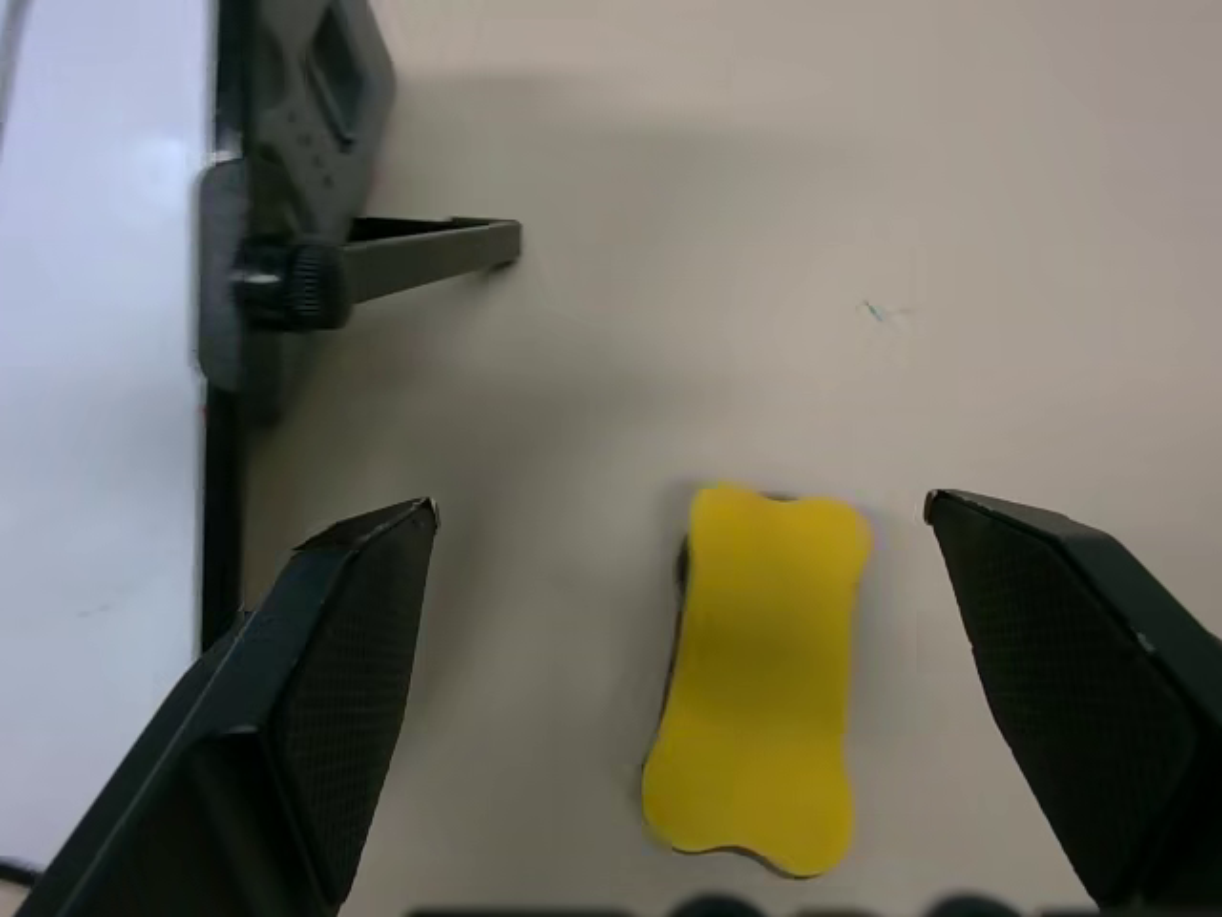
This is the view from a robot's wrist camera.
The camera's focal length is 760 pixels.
(1) Compared to 0.014 meters, is the yellow eraser wider? Return a boolean.
Solution: True
(2) How long is the yellow eraser please? (in meters) No need to be exact.
Solution: close to 0.07 meters
